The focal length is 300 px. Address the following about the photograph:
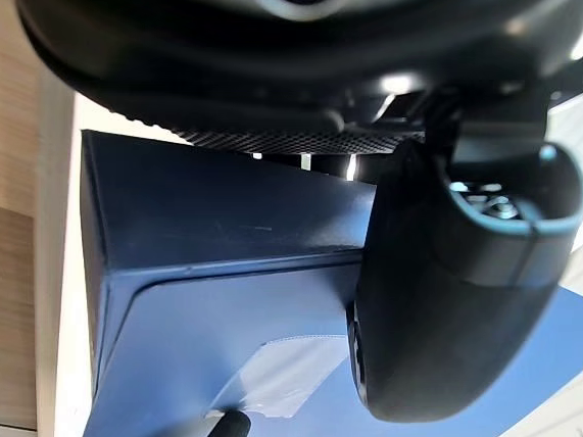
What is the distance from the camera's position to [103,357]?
0.285 feet

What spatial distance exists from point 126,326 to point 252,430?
0.362ft

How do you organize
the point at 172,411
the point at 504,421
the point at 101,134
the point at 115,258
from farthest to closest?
the point at 504,421
the point at 172,411
the point at 101,134
the point at 115,258

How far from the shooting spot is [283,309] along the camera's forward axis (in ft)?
0.294

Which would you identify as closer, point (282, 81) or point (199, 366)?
point (282, 81)

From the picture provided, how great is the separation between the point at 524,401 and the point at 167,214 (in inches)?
9.75

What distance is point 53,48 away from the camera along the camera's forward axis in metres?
0.052

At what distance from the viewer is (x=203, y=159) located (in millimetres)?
93

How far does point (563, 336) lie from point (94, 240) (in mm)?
209

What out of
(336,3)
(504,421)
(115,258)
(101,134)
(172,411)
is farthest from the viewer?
(504,421)

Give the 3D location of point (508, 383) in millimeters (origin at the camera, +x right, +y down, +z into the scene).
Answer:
(128, 97, 165)

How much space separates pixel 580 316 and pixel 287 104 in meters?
0.178

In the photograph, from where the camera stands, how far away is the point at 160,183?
0.085 meters

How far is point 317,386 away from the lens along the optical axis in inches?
5.06

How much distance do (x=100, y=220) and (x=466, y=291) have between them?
0.079m

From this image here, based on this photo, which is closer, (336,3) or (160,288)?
(336,3)

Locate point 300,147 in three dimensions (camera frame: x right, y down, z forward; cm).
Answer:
(0.2, -1.8, 7.9)

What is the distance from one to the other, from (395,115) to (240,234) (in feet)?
0.154

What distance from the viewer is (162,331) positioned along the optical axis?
0.284 feet

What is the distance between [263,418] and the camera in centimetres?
14.2

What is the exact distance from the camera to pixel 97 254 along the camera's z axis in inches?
2.98

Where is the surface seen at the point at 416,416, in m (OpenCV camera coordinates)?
(0.027, 0.043, 0.061)

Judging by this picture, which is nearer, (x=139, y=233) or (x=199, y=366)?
(x=139, y=233)
